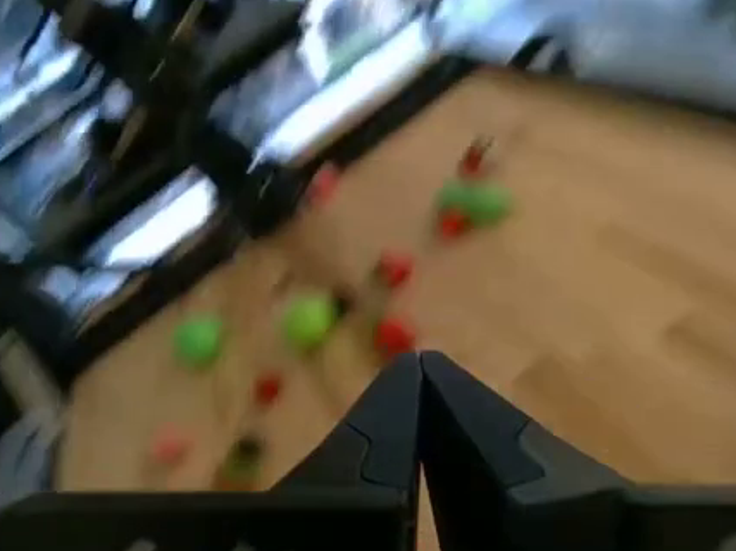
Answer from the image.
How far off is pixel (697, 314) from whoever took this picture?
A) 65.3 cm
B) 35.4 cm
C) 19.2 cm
B
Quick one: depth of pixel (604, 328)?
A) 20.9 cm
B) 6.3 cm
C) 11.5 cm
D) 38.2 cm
D
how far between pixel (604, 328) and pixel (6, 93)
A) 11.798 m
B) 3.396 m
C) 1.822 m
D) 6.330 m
B
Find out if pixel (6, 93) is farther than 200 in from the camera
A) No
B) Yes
A
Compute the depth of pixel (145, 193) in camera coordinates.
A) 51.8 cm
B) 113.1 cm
B
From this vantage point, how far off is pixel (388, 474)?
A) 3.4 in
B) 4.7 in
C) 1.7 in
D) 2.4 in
D
